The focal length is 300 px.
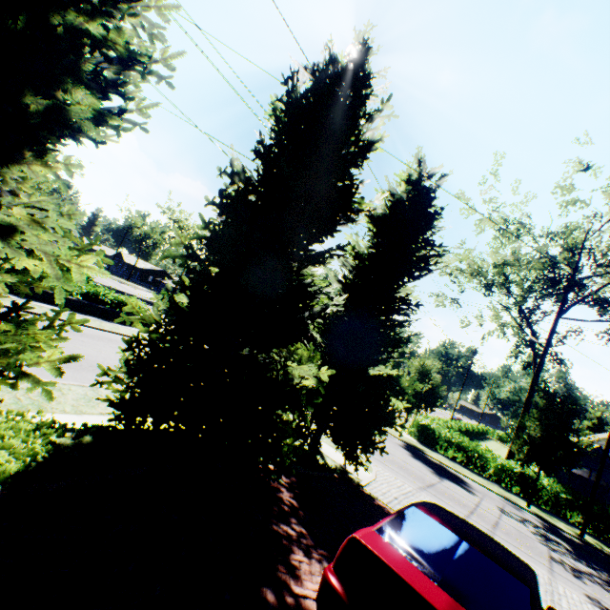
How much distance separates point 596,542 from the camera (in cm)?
1630

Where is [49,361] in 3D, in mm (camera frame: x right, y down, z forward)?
(-3183, 705, 3793)

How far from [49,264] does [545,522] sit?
24.0 m

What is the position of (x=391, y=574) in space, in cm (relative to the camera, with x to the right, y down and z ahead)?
(78, 244, 276)

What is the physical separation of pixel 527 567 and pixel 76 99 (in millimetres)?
7202

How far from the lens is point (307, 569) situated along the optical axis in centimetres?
425

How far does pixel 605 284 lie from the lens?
21.4 m

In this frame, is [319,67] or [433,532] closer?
[433,532]

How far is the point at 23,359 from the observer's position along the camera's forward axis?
369 centimetres

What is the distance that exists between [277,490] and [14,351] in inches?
212

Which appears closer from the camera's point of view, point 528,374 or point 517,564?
point 517,564

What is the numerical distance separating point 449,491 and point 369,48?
17.7 metres

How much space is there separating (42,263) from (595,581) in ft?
62.2

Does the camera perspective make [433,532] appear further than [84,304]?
No

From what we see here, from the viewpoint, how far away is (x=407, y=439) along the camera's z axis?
2288 cm

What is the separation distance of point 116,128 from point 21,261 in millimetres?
2093

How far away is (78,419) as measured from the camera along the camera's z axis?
7.48 meters

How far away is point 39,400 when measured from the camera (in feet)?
24.9

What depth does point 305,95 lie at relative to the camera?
21.0ft

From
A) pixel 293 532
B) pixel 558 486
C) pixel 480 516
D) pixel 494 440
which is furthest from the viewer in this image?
pixel 494 440

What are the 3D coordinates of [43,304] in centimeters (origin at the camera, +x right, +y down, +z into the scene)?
(-1490, -3, 1738)

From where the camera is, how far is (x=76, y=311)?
63.0 feet

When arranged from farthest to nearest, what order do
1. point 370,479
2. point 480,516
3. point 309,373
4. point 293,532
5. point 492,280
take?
point 492,280 → point 480,516 → point 370,479 → point 309,373 → point 293,532
